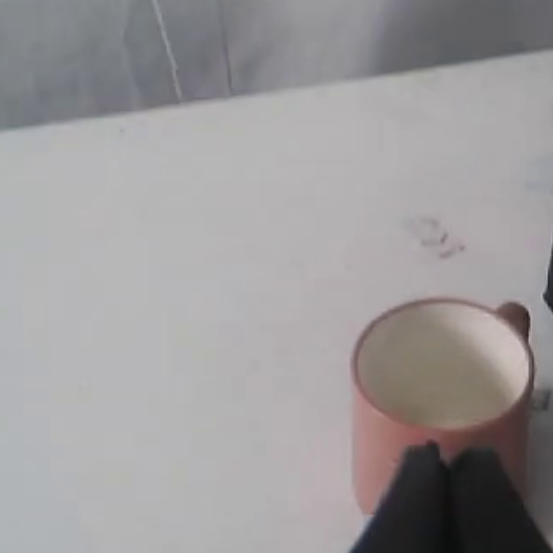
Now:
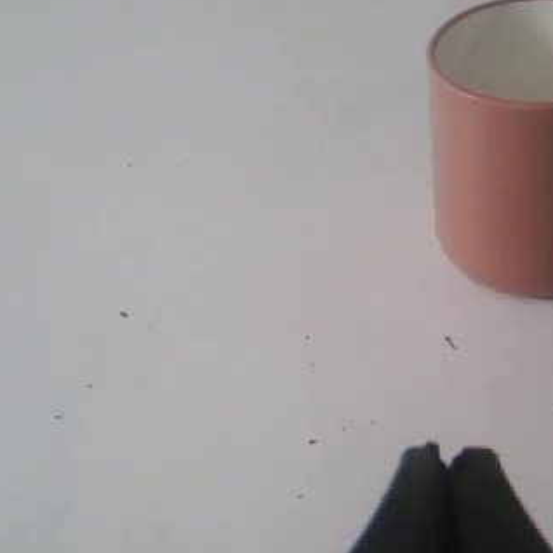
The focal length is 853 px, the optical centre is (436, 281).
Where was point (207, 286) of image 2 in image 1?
[150, 532]
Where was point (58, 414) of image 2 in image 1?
out of view
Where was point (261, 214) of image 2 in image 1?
[199, 452]
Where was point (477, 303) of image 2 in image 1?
out of view
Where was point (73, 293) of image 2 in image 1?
[28, 537]
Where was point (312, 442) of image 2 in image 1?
out of view
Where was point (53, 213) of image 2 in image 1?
[7, 443]
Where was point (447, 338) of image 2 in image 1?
out of view
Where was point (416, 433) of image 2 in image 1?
out of view
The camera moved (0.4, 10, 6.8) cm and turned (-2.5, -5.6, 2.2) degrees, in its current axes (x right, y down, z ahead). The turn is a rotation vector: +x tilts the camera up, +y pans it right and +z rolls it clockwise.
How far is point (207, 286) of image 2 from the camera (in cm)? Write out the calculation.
Same point in image 1: (150, 532)
Lens distortion: small
Without the rotation = (150, 532) rotated by (2.5, 5.6, -2.2) degrees = (251, 495)
Disparity in y = 495 - 286 = 209 px
Pixels from centre = 495 - 281 = 214 px
Depth = (focal length * move down - pixels from centre * move ahead) / disparity = (853 * 10 - 214 * 6.8) / 209 = (8530 - 1455.2) / 209 = 7074.8 / 209 = 33.9 cm
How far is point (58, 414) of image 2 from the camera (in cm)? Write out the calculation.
Same point in image 1: out of view, so can't triangulate
Estimated depth: about 29.8 cm
